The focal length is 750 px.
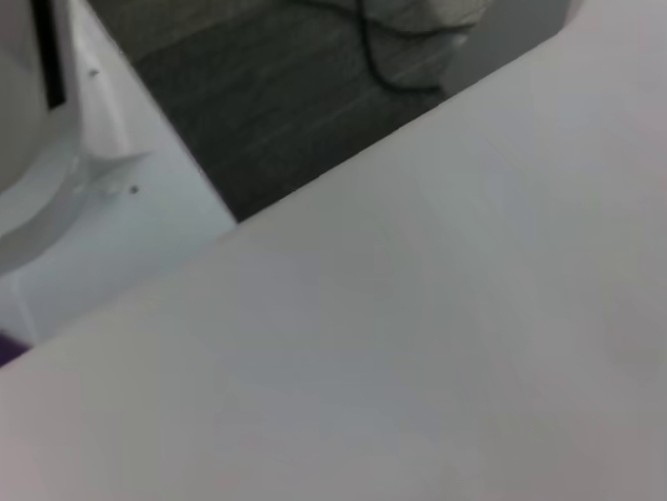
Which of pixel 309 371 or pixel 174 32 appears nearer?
pixel 309 371

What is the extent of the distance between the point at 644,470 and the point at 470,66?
120.6 centimetres

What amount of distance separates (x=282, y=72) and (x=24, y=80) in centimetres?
80.9

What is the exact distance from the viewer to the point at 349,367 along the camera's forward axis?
23.8cm

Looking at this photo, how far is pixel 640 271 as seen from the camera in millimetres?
276

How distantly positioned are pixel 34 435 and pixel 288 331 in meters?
0.08

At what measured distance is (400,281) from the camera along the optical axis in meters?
0.25

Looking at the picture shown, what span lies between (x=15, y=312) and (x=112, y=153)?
19.4 cm

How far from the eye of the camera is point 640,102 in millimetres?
301

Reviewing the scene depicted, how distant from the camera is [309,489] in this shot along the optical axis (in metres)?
0.22

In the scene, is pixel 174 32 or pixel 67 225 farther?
pixel 174 32

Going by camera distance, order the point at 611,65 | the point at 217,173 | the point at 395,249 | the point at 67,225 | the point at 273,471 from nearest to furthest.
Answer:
1. the point at 273,471
2. the point at 395,249
3. the point at 611,65
4. the point at 67,225
5. the point at 217,173

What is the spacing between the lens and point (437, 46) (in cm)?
143.8

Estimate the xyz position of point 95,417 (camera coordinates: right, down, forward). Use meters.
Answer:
(-0.067, 0.047, 0.215)

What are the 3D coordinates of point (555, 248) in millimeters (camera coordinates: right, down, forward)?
(79, -1, 270)

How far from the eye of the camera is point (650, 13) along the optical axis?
1.041ft

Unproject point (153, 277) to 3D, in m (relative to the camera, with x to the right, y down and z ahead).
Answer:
(-0.056, 0.008, 0.232)

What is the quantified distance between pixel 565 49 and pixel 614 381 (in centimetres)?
13.1

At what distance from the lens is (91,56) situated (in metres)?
0.83

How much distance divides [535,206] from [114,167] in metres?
0.61

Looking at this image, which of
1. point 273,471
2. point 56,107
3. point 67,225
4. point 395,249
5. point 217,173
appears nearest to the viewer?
point 273,471

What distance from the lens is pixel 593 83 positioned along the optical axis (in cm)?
29.8

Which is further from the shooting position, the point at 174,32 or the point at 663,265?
the point at 174,32
